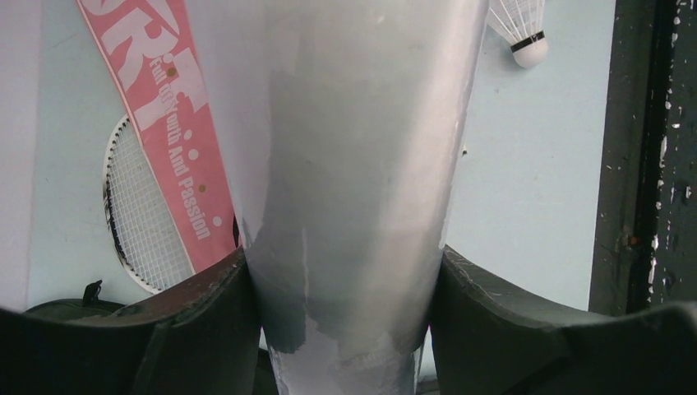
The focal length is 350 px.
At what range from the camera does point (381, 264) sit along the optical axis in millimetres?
82

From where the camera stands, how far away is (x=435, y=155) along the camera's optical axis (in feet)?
0.232

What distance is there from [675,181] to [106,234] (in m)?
0.613

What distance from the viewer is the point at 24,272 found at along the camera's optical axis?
0.509 meters

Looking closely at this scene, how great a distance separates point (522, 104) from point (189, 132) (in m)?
0.339

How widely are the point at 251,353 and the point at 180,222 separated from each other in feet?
1.025

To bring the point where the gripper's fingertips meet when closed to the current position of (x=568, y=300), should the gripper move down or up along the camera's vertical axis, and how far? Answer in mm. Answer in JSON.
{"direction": "down", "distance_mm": 71}

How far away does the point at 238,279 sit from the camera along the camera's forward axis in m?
0.101

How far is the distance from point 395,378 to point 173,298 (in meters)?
0.073

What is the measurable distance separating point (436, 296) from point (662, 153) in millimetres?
287

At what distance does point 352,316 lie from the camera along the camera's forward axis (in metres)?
0.090

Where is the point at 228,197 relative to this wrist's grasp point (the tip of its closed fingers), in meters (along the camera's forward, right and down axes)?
(0.223, -0.128, -0.019)

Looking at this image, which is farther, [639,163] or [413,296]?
[639,163]

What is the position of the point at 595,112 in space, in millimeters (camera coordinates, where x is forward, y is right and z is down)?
(299, 210, -74)

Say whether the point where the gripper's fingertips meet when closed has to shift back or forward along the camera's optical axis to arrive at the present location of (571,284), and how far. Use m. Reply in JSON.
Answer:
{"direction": "forward", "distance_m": 0.155}

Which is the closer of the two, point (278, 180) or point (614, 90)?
point (278, 180)

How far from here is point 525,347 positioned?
0.060m

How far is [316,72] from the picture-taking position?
2.27 inches

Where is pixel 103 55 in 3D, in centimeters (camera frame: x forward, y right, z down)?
(44.0, -31.0, -18.0)

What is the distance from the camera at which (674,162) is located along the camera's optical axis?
0.281m

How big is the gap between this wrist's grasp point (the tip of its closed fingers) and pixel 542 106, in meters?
0.256

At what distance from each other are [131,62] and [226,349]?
0.459 m

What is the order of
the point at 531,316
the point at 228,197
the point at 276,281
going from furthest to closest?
the point at 228,197 > the point at 276,281 > the point at 531,316

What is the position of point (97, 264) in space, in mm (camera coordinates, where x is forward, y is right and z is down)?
(466, -337, 88)

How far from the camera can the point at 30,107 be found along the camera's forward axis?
1.636ft

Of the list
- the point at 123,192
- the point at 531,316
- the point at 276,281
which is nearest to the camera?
the point at 531,316

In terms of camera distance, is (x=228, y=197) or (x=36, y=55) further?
(x=36, y=55)
